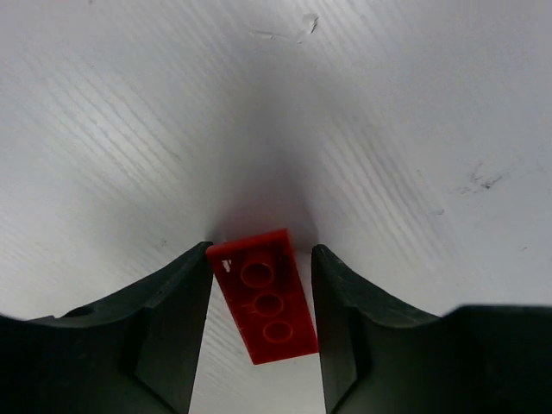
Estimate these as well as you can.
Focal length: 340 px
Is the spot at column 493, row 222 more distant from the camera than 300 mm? No.
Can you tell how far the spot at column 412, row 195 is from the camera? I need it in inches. Roughly 5.5 in.
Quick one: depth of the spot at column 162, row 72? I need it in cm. About 11.7 cm from the camera.
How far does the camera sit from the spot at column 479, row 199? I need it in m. About 0.143 m.
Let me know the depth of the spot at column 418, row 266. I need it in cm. 15.7 cm or so.
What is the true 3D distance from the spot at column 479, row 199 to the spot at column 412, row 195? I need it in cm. It comes to 3.0 cm.
